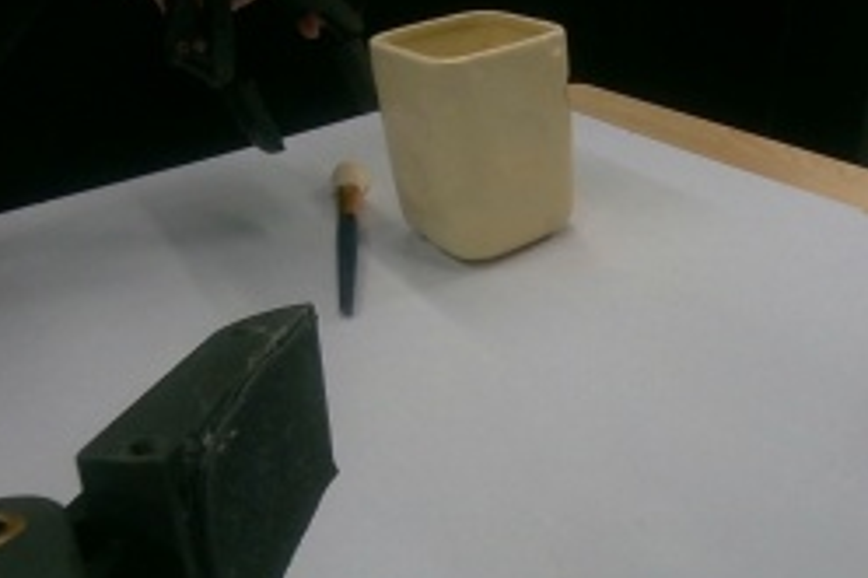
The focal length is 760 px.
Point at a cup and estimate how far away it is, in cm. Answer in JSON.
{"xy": [474, 64], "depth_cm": 35.3}
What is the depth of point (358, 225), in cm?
47.0
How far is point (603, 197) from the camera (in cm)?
48.2
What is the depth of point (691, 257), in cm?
41.4
